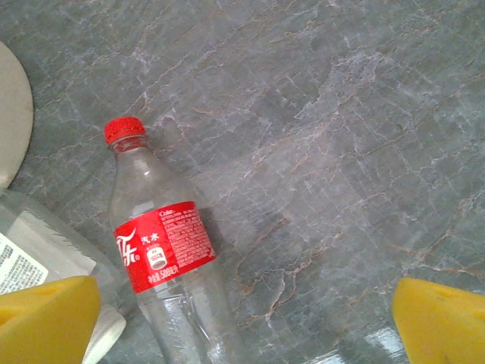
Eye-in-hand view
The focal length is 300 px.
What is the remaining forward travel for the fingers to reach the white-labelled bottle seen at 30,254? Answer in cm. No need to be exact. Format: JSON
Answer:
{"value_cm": 9}
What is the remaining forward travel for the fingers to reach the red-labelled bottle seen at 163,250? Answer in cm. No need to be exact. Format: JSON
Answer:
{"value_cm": 8}
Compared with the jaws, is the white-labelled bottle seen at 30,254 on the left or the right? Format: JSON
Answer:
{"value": "left"}
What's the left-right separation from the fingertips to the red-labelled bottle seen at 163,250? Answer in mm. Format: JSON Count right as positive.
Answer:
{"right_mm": -53}
